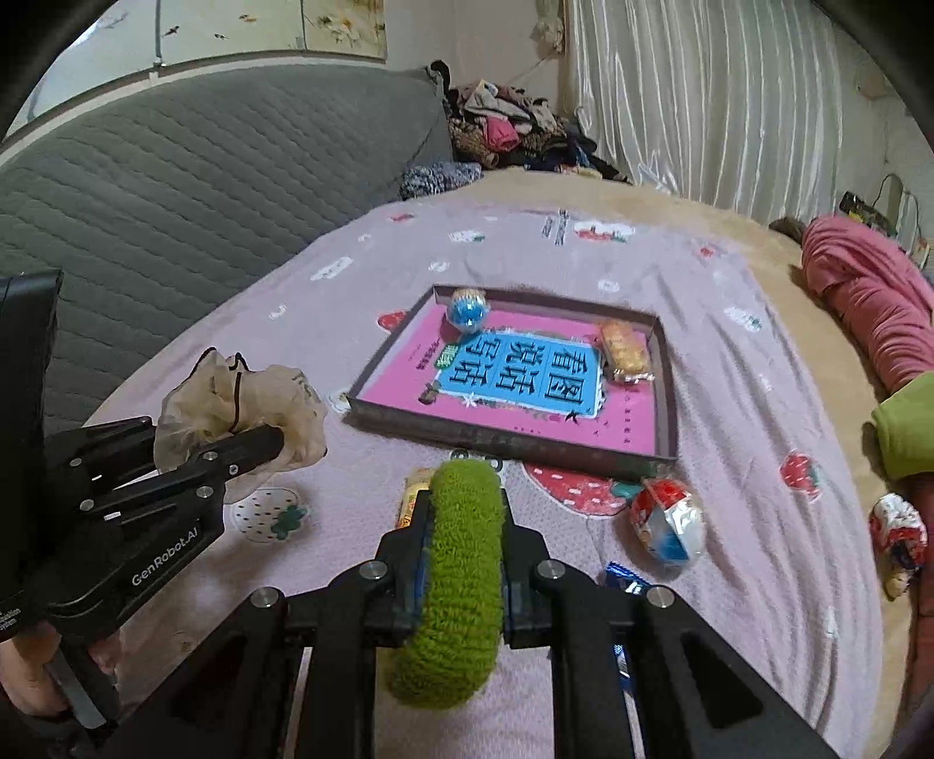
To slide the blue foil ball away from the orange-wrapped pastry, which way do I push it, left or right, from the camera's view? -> left
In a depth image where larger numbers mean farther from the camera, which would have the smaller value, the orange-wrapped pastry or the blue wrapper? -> the blue wrapper
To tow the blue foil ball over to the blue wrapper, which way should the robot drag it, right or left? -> right
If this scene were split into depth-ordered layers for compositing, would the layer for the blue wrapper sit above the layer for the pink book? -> yes
